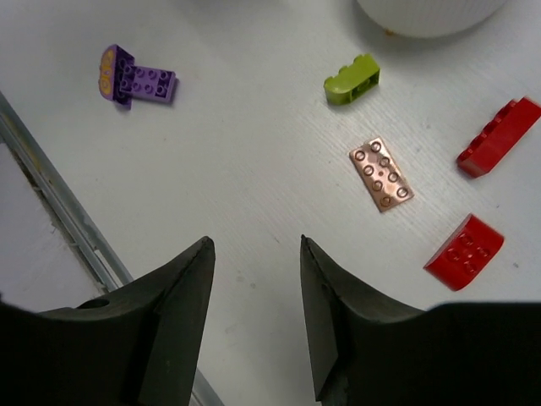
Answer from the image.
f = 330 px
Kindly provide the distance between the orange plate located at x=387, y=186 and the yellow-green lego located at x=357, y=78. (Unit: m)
0.100 meters
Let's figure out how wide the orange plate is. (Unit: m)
0.032 meters, roughly.
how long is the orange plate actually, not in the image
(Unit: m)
Approximately 0.063 meters.
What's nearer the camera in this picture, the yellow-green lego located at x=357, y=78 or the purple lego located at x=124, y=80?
Going with the yellow-green lego.
